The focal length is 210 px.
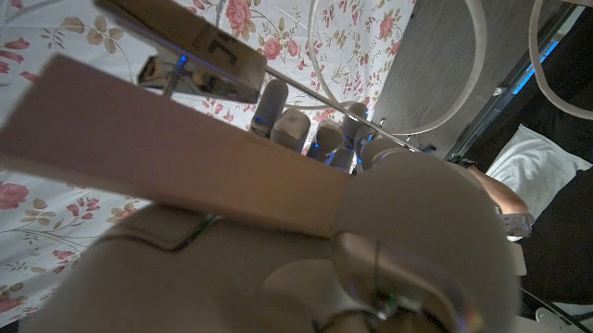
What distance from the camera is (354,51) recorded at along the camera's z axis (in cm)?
73.6

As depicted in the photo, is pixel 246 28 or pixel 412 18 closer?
pixel 246 28

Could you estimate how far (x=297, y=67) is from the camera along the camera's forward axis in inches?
23.99

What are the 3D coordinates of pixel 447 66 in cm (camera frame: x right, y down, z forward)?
(106.6, -72.0, 149.0)

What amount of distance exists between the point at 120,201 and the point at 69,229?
0.113 m

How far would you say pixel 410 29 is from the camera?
5.145 feet

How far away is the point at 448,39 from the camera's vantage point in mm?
1438

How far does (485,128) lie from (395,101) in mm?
665

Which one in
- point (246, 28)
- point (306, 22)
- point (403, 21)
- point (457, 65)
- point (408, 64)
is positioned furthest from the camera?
point (408, 64)

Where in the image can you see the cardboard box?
(185, 158)

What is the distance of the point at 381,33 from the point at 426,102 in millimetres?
1141

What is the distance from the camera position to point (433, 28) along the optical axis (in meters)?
1.478

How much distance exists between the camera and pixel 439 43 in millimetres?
1483

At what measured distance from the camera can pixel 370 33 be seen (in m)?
0.755

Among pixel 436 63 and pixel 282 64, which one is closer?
pixel 282 64

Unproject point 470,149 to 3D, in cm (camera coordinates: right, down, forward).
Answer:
(133.0, -17.7, 161.5)

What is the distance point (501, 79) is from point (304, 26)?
4.952 feet

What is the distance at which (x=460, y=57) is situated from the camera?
4.687 ft
